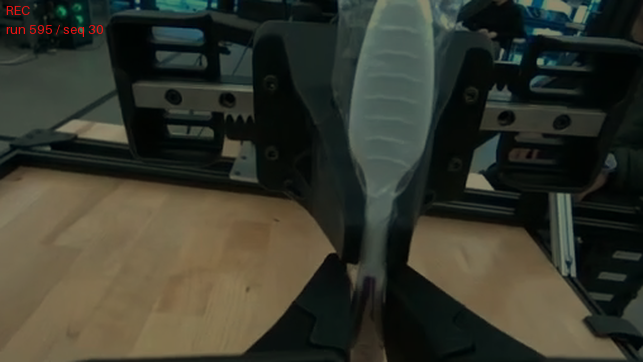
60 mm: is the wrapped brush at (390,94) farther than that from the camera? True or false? True.
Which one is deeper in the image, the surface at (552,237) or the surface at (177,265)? The surface at (552,237) is further.
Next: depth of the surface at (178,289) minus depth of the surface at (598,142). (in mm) About 247 mm further away.
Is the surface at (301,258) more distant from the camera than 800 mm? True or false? False.
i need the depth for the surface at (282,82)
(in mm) 132 mm or so.
